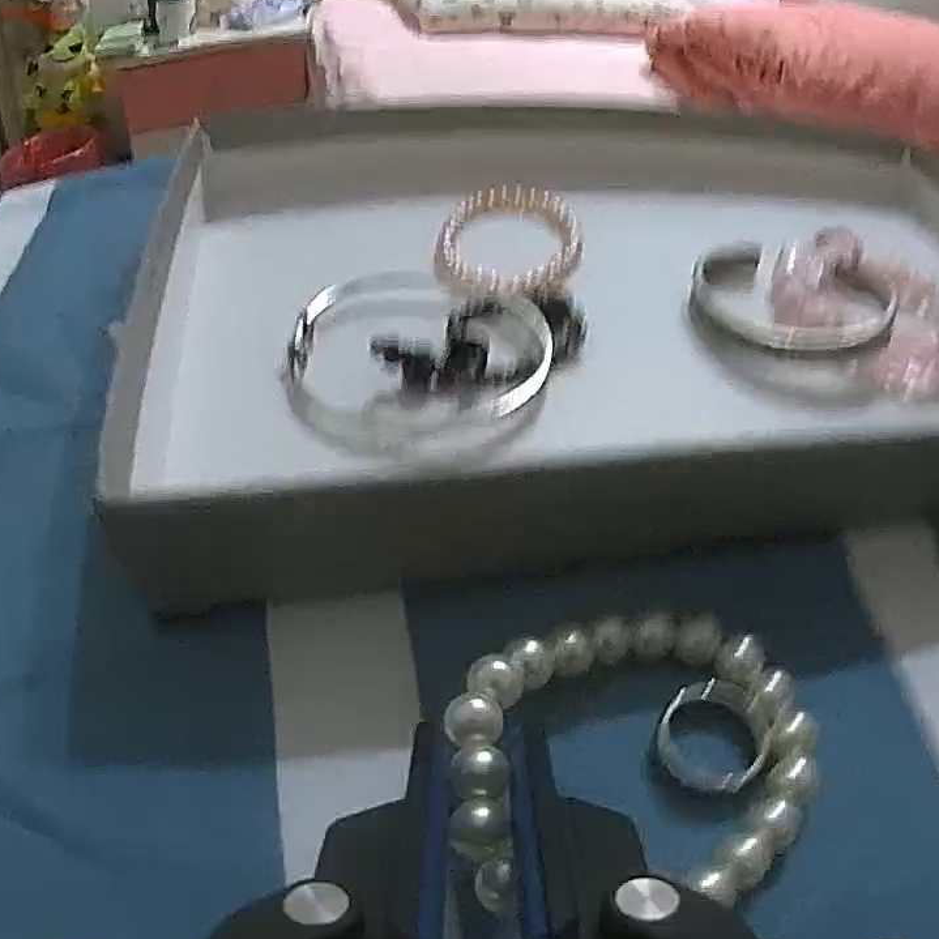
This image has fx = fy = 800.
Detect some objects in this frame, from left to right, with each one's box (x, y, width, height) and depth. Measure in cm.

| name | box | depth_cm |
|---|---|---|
| pink nightstand | [101, 20, 210, 135] | 151.6 |
| silver bangle | [283, 272, 272, 160] | 23.6 |
| black hair clip | [371, 304, 161, 90] | 20.5 |
| pearl bracelet | [434, 185, 148, 113] | 27.2 |
| pearl bracelet | [443, 611, 376, 302] | 11.5 |
| silver ring | [690, 243, 209, 112] | 24.6 |

